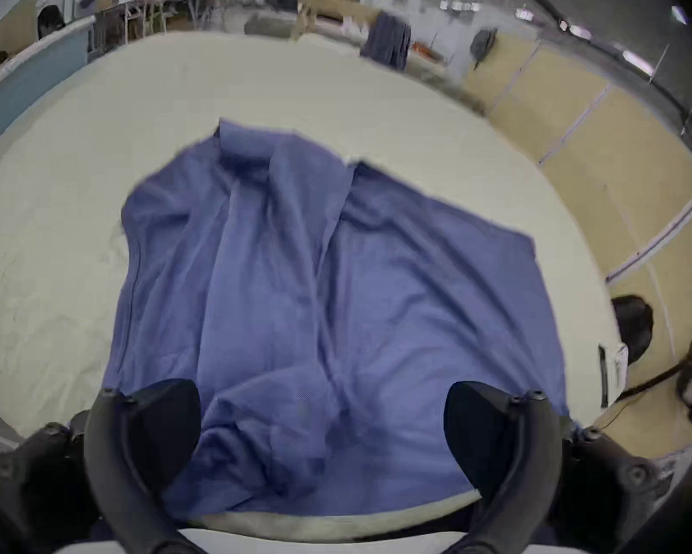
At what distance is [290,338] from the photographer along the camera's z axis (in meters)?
0.16

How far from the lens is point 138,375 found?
109 mm

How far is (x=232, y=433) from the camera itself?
4.74 inches

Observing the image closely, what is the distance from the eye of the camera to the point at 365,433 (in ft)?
0.50

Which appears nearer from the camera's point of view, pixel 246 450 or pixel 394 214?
pixel 246 450

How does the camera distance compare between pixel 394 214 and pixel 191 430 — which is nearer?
pixel 191 430

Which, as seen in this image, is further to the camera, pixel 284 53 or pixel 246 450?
pixel 284 53

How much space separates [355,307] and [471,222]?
0.24 meters

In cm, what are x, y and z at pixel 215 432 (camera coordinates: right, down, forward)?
(-7.7, 9.7, 11.6)

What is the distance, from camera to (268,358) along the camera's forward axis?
150 millimetres

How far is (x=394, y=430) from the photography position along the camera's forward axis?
0.528 ft

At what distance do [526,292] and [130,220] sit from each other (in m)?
0.49

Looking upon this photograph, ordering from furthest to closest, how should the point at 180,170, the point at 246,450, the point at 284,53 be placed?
the point at 284,53, the point at 180,170, the point at 246,450

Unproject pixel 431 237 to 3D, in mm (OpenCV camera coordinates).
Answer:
(100, -45, 272)

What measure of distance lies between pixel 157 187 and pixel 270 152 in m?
0.12

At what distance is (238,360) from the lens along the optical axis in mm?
142

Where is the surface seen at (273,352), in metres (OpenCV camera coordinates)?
(-0.048, 0.051, 0.153)

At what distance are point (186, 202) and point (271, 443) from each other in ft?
0.67

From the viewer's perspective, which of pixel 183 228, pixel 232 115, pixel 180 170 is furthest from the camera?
pixel 232 115

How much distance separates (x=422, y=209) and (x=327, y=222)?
146 millimetres

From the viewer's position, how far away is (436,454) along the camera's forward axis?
0.527ft

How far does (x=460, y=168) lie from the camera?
413 millimetres

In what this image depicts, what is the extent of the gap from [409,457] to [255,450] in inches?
4.50
